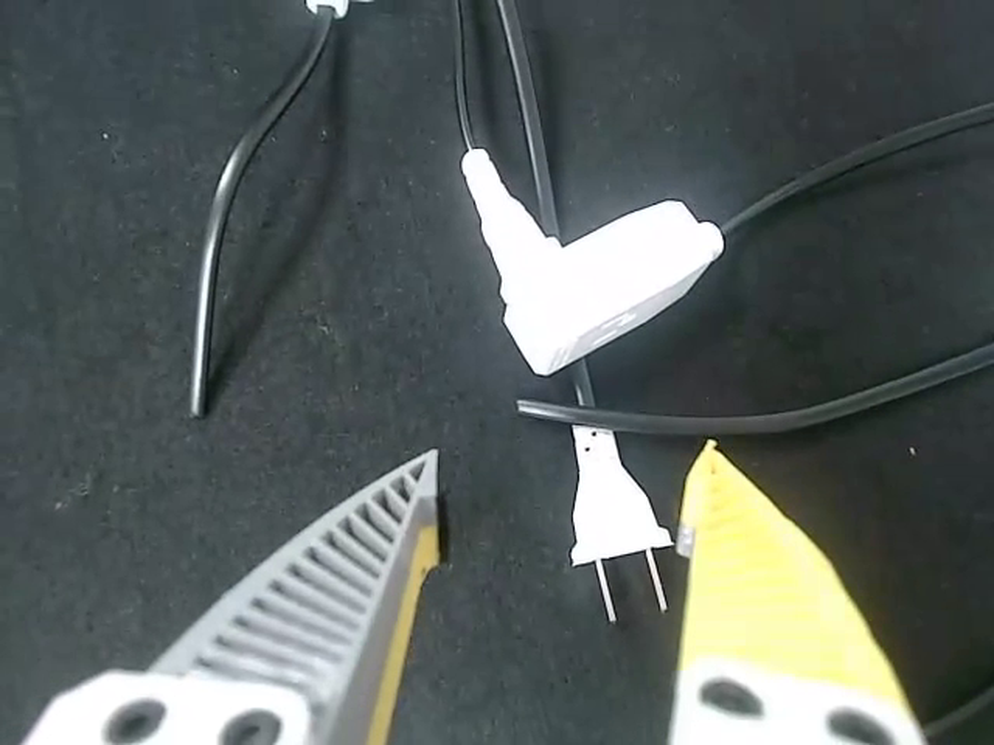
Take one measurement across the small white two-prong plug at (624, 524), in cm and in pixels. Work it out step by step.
True span ≈ 2.1 cm
Opposite edges: (574, 523), (659, 525)
Apparent span = sqrt((659 - 574)^2 + (525 - 523)^2) = 85 px
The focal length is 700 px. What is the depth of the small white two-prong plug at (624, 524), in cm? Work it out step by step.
Distance = focal length * true span / apparent span = 700 * 2.1 / 85 = 17.3 cm
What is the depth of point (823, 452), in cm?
18.4
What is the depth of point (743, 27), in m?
0.205
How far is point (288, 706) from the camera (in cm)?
7.3
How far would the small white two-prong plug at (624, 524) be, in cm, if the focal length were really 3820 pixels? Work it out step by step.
Distance = focal length * true span / apparent span = 3820 * 2.1 / 85 = 94.4 cm
